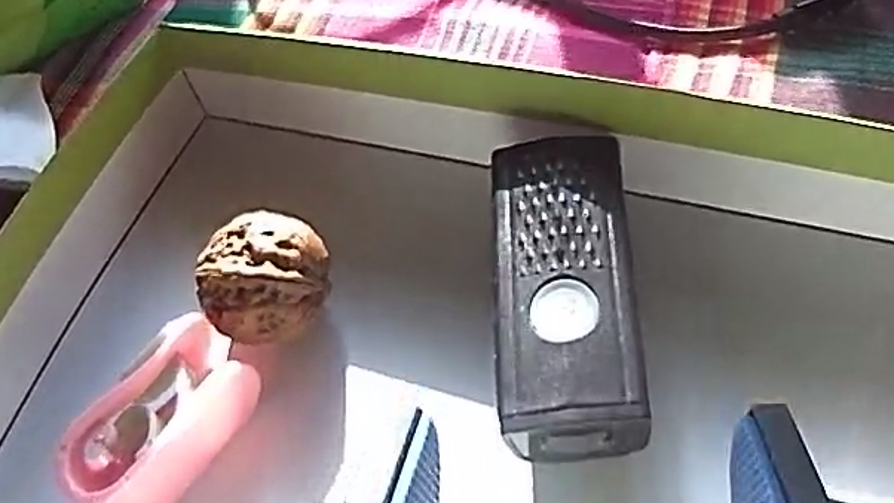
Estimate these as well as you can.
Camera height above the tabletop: 16.7 cm
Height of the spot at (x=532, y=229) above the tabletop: 2.4 cm
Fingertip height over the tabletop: 4.3 cm
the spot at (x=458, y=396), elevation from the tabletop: 0.0 cm
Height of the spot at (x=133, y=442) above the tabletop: 1.6 cm
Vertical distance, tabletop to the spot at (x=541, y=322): 2.3 cm
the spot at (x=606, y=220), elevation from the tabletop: 2.4 cm
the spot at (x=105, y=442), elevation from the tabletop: 1.8 cm
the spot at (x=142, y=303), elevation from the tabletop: 0.0 cm
